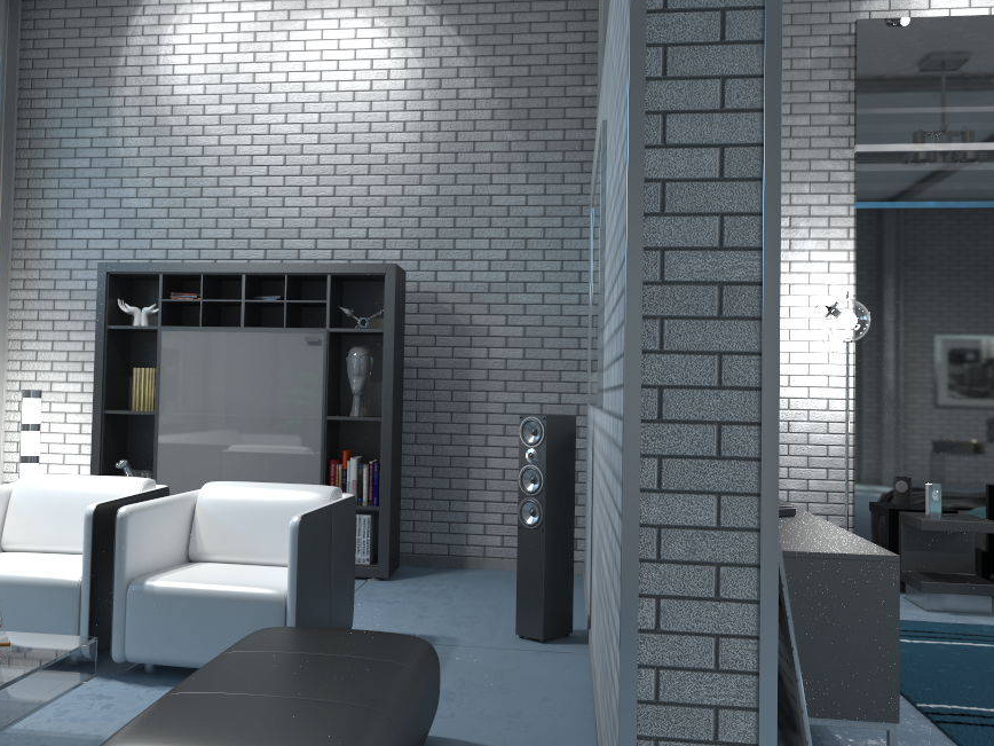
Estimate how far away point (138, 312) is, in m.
6.513
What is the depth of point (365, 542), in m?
6.202
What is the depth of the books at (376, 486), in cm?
627.4
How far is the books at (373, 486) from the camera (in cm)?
627.9
